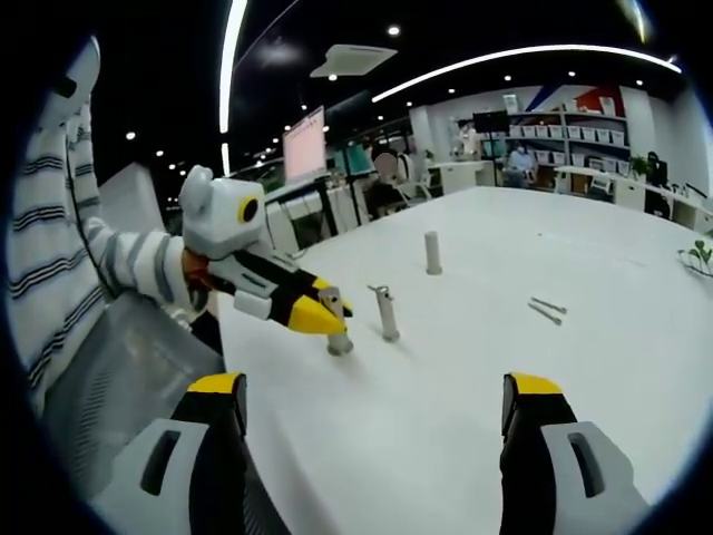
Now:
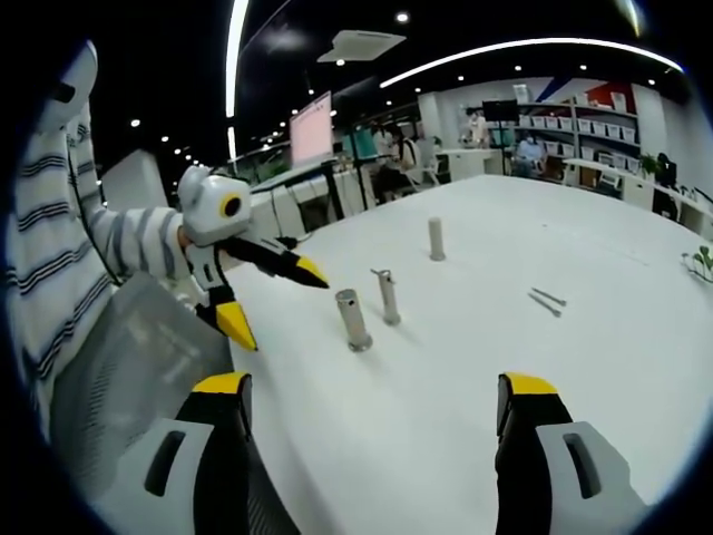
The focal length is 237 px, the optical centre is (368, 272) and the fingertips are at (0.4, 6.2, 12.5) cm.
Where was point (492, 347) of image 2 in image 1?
[493, 358]
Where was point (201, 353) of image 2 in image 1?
[195, 370]
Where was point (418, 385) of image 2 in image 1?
[419, 399]
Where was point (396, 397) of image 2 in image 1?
[397, 411]
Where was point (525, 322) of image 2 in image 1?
[526, 332]
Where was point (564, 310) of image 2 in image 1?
[564, 318]
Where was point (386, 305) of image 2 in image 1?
[384, 322]
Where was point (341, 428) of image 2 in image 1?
[343, 443]
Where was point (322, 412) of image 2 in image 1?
[323, 428]
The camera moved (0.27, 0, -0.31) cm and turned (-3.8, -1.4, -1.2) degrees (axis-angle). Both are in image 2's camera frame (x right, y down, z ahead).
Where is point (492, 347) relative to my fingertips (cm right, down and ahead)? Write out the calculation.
In image 1: (493, 358)
Lens distortion: too large to triangulate
Estimated depth ≈ 19.6 cm
Right of the camera ≈ 11.9 cm
Down from the camera ≈ 7.1 cm
Offset = (right, down, depth) - fingertips = (11.9, 7.1, 19.6) - (0.4, 6.2, 12.5) = (11.5, 0.9, 7.1) cm
If I closed now, would that point be between the fingertips? no
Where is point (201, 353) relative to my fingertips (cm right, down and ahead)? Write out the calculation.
In image 1: (195, 370)
Lens distortion: too large to triangulate
Estimated depth ≈ 22.9 cm
Right of the camera ≈ -20.9 cm
Down from the camera ≈ 10.2 cm
Offset = (right, down, depth) - fingertips = (-20.9, 10.2, 22.9) - (0.4, 6.2, 12.5) = (-21.3, 4.0, 10.4) cm
If I closed now, would that point be between the fingertips? no
